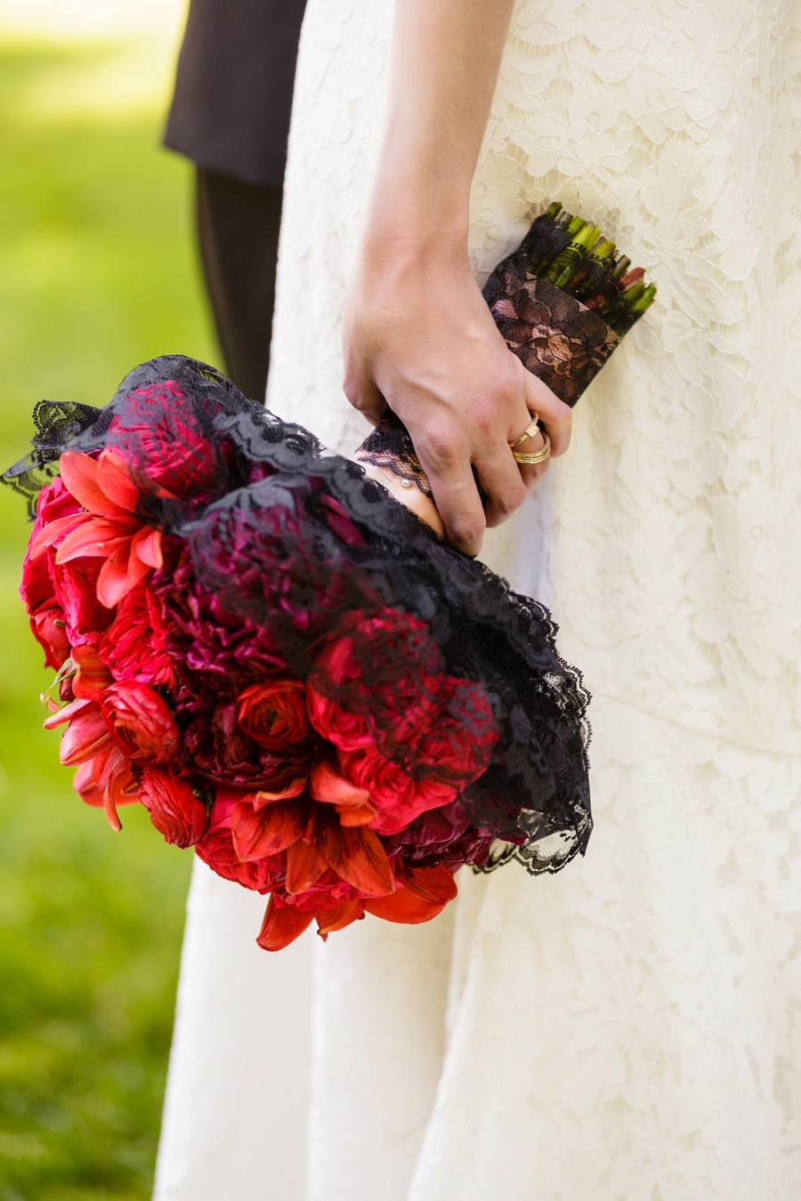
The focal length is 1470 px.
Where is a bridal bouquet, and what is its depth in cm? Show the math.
Location: (287, 657)
Endpoints: (35, 417), (557, 867)
Span in the image = sqrt((557 - 35)**2 + (867 - 417)**2) = 689 px
Actual span ~ 29.3 cm
Distance from the camera = focal length * actual span / span in the image = 1470 * 29.3 / 689 = 62.5 cm
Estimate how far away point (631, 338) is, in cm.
74.2
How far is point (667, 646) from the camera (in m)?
0.776
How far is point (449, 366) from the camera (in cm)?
66.4
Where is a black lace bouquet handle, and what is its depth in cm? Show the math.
Location: (544, 319)
Endpoints: (376, 466), (616, 250)
Span in the image = sqrt((616 - 376)**2 + (466 - 250)**2) = 323 px
Actual span ~ 15.6 cm
Distance from the camera = focal length * actual span / span in the image = 1470 * 15.6 / 323 = 71.0 cm
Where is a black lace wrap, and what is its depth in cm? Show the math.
Location: (547, 328)
Endpoints: (494, 270), (594, 378)
Span in the image = sqrt((594 - 494)**2 + (378 - 270)**2) = 147 px
Actual span ~ 7.1 cm
Distance from the camera = focal length * actual span / span in the image = 1470 * 7.1 / 147 = 71.0 cm
